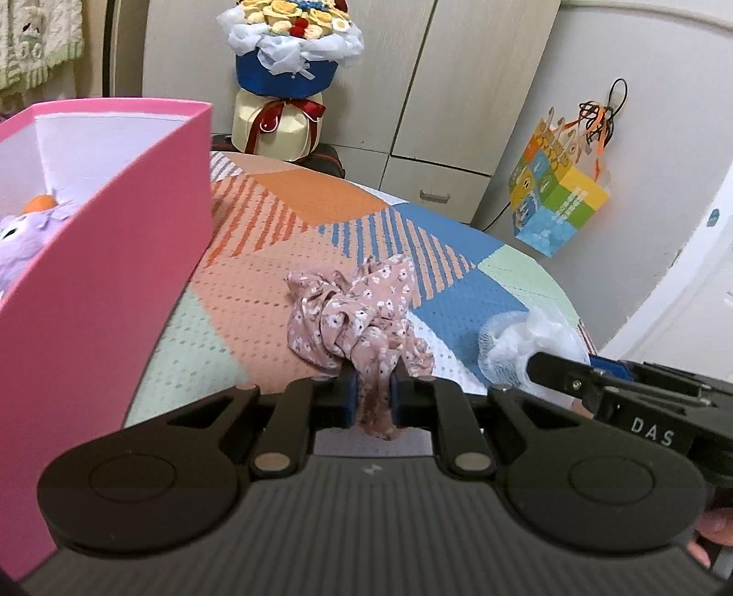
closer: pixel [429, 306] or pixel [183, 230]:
pixel [183, 230]
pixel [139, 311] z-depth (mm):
146
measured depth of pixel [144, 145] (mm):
185
